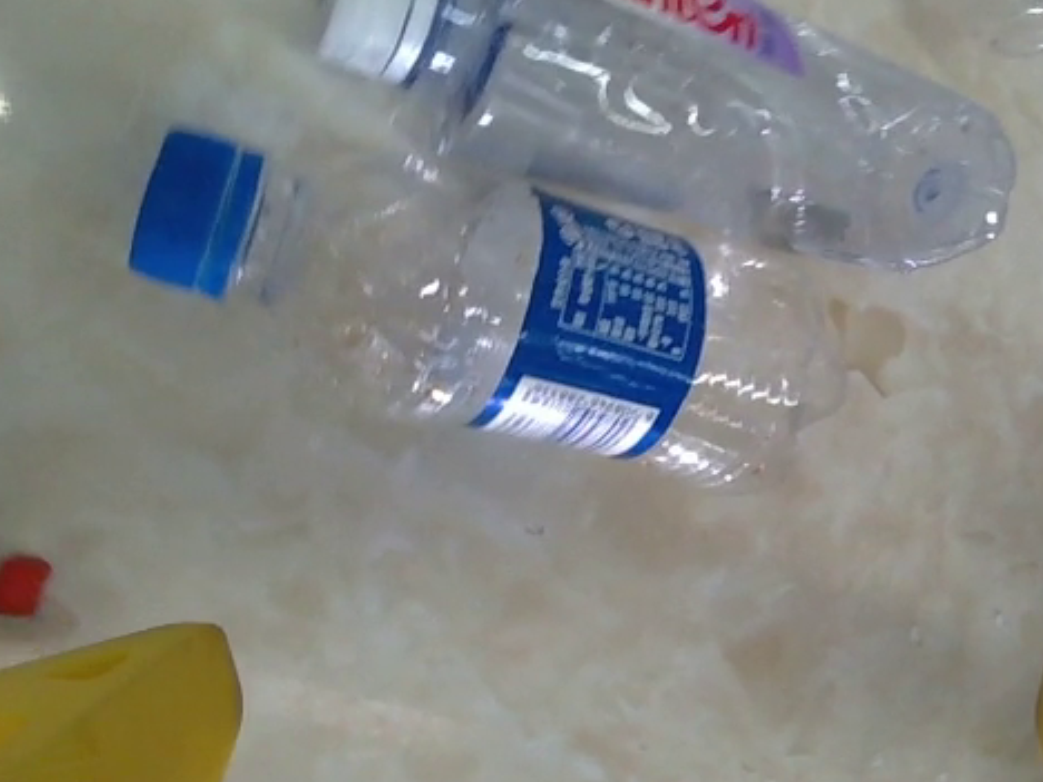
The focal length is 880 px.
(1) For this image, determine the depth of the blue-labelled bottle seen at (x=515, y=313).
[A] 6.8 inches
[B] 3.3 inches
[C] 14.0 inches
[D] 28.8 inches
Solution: A
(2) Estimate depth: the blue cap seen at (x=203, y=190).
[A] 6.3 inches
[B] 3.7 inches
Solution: A
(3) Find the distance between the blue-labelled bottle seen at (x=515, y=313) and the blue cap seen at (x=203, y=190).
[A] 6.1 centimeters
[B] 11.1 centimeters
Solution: A
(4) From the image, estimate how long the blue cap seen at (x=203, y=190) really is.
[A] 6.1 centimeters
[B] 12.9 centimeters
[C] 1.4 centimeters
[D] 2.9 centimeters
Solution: D
